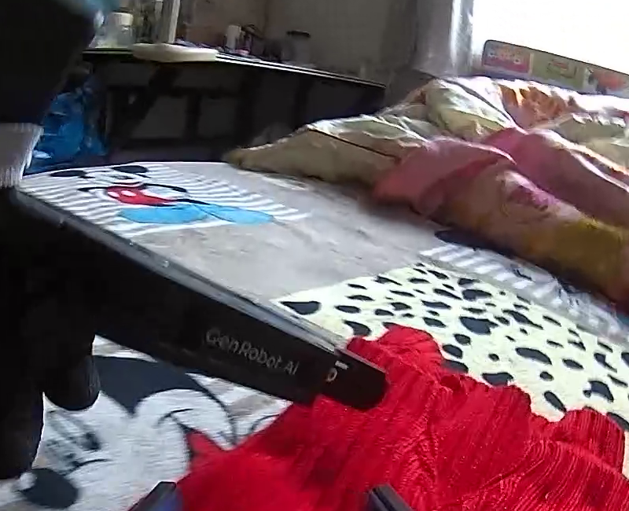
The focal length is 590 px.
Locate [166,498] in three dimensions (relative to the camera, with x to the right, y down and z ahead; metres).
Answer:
(-0.032, 0.052, 0.116)

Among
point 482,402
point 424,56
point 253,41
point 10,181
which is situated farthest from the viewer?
point 253,41

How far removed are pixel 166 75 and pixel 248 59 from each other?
24.2 centimetres

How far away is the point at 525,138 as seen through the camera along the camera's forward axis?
0.903 m

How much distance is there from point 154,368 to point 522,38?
178.9 cm

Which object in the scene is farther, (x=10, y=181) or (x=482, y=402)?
(x=482, y=402)

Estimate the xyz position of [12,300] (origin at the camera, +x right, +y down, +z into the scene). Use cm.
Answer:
(-7.2, 0.9, 12.6)

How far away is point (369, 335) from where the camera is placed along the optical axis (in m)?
0.426

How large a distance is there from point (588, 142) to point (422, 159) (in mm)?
289

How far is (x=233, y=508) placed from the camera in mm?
183

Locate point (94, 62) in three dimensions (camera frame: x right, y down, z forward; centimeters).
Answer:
(-57.7, -54.3, 145.4)

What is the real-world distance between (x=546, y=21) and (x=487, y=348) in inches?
64.00

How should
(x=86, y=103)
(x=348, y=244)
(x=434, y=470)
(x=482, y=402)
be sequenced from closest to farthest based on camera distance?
1. (x=434, y=470)
2. (x=482, y=402)
3. (x=348, y=244)
4. (x=86, y=103)

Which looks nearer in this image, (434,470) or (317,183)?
(434,470)

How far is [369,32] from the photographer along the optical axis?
205.7cm

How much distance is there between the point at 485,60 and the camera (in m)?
1.772

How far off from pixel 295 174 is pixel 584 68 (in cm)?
109.1

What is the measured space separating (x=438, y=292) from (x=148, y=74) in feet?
3.919

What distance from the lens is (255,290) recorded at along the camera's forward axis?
1.559 ft

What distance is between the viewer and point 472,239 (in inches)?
32.05

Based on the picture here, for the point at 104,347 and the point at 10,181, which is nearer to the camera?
the point at 10,181

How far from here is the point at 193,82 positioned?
220.3cm

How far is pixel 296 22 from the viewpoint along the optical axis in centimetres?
226.2
